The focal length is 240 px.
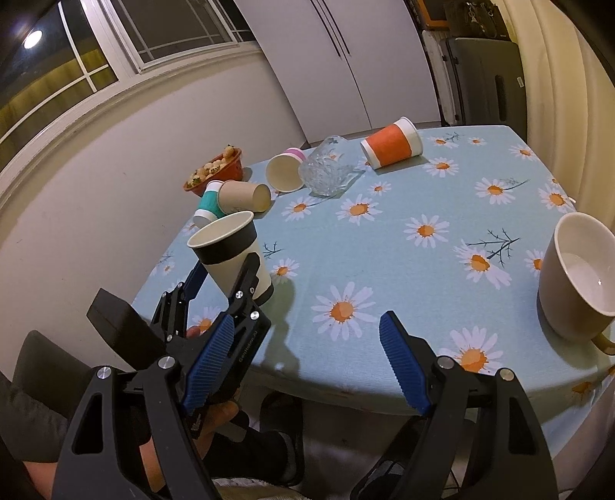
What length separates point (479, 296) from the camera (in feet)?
0.55

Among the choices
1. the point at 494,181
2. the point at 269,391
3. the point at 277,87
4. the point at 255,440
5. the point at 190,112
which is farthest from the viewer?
the point at 277,87

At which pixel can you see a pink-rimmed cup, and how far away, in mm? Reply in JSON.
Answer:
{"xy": [283, 171], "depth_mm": 406}

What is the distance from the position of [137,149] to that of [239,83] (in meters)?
0.77

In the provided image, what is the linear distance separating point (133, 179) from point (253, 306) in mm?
770

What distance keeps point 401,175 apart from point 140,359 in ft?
1.27

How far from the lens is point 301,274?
0.920 feet

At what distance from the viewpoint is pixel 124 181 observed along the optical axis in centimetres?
59.8

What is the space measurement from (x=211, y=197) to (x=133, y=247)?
44.9 cm

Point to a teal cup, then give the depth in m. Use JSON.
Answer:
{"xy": [208, 201], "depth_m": 0.432}

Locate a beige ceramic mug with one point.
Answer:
(576, 280)

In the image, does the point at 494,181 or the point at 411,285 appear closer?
the point at 411,285

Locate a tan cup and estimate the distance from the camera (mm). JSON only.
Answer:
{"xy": [244, 196], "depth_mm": 396}

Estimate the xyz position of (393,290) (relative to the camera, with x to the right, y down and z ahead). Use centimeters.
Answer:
(8.6, 3.4, 21.5)

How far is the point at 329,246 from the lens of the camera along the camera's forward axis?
0.29 meters

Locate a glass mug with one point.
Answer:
[326, 173]

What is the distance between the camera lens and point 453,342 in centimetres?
15.6

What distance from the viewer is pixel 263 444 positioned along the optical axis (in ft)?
1.21

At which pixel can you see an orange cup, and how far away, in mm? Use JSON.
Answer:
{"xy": [392, 144], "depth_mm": 321}

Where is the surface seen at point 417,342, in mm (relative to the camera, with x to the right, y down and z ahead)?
(46, 36, 84)

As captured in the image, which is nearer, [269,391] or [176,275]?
[176,275]

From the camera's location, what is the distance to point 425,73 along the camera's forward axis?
0.97 metres

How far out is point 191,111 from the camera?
809 millimetres
